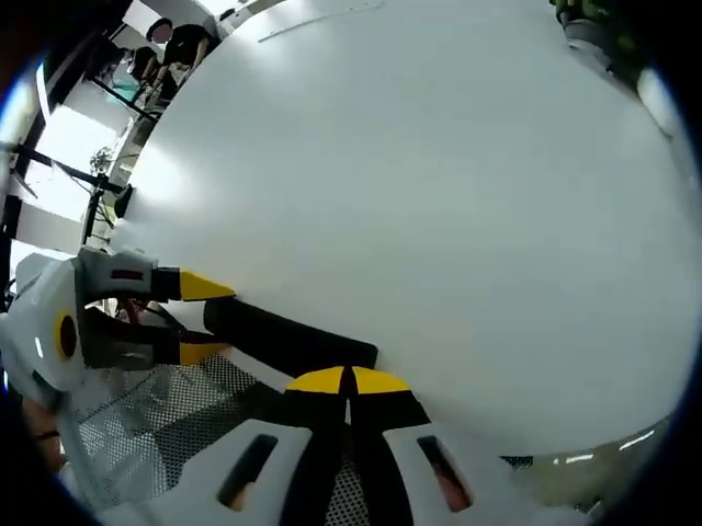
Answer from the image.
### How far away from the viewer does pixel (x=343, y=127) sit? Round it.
Around 0.18 m.

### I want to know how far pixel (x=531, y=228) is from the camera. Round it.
Around 0.12 m.

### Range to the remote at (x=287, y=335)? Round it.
Around 0.14 m.

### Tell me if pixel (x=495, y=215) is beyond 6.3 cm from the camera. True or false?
True.

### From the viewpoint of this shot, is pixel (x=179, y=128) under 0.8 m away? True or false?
True.

